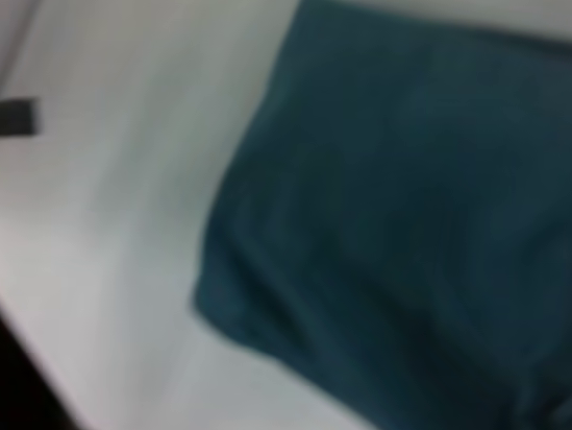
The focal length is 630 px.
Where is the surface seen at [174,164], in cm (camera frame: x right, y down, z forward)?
(-9.3, -4.2, 52.4)

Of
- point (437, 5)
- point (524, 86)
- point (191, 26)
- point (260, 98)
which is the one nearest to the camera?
point (524, 86)

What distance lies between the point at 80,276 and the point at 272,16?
286 mm

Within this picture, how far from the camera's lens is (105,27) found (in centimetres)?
64.3

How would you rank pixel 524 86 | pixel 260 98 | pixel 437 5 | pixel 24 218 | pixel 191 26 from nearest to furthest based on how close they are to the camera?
pixel 524 86 → pixel 437 5 → pixel 260 98 → pixel 191 26 → pixel 24 218

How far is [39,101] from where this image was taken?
69.5 cm

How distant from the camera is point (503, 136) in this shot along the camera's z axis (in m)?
0.33

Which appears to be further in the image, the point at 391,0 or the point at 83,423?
the point at 83,423

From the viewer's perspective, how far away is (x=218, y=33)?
527mm

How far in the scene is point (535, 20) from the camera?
355 mm

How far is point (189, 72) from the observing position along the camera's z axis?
54.0 cm

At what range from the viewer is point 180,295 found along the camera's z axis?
48.2cm

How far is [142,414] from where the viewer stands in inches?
18.71

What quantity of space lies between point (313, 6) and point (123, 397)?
1.068 ft

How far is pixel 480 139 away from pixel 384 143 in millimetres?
58

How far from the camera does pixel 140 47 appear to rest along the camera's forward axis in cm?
59.6

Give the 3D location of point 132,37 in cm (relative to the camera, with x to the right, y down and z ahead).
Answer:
(-14.8, -17.1, 60.8)

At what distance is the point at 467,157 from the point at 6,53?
0.64 meters

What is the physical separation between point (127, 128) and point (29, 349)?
0.23 metres

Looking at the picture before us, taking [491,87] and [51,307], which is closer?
[491,87]

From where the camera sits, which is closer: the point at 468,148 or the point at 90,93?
the point at 468,148

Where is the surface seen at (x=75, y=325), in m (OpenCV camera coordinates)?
(-0.186, 0.097, 0.561)

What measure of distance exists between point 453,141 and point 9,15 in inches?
24.81
